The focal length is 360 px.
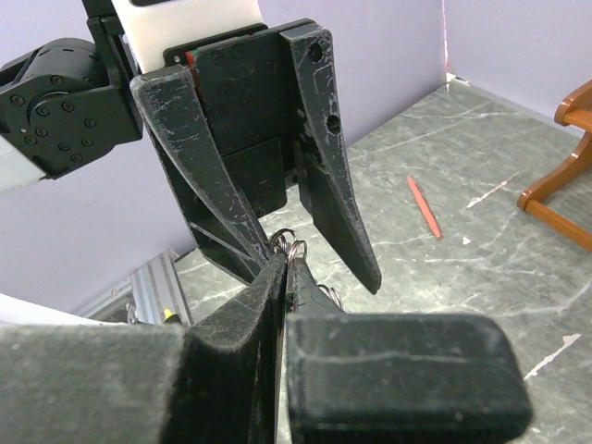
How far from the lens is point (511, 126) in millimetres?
657

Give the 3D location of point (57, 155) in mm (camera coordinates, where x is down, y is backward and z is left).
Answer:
(-39, -220, 150)

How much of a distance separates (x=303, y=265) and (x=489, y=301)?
0.443 m

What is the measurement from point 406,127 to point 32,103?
0.672 m

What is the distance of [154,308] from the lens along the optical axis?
2.183 feet

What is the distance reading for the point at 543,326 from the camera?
0.444m

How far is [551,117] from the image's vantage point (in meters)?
0.639

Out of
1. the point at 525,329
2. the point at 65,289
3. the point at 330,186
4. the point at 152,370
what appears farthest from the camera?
the point at 65,289

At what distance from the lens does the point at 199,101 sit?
144mm

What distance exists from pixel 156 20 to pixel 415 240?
50.9 cm

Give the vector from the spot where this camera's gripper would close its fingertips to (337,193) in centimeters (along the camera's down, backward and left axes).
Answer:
(-2.9, -2.5, -1.9)

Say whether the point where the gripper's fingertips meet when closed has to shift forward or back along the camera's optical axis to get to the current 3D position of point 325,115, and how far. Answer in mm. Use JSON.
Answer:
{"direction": "forward", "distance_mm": 19}

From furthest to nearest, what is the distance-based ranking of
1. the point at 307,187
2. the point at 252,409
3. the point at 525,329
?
1. the point at 525,329
2. the point at 307,187
3. the point at 252,409

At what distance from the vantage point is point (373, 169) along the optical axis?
0.705 metres

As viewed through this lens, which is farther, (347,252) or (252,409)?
(347,252)

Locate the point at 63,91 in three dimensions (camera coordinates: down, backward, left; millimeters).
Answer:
(-71, -198, 132)

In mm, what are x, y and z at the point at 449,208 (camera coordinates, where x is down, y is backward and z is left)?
(-18, -593, -239)

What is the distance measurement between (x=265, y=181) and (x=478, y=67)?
718mm

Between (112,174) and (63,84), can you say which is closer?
(63,84)

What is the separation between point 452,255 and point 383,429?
0.558 m

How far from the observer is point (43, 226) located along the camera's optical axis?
0.608 meters

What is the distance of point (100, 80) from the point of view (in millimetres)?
209

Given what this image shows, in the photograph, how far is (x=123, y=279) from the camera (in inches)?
29.16

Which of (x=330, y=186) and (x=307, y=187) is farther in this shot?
(x=307, y=187)

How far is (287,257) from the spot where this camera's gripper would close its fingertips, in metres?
0.004

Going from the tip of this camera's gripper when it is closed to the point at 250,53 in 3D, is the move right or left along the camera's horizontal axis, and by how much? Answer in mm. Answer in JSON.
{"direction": "left", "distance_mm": 19}

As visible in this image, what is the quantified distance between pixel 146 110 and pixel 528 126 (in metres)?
0.701
